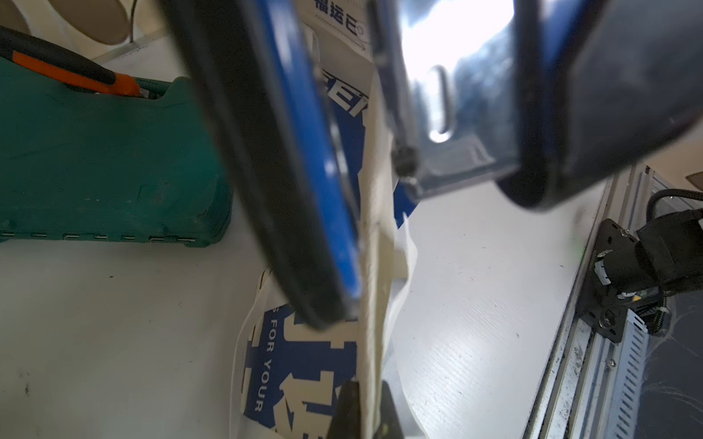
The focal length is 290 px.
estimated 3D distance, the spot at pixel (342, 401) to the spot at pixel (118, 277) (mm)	333
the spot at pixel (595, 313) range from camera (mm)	402
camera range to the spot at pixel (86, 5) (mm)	398
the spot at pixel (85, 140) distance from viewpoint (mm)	309
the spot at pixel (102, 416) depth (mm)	266
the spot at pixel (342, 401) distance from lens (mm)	81
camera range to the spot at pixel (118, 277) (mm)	314
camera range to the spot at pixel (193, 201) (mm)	304
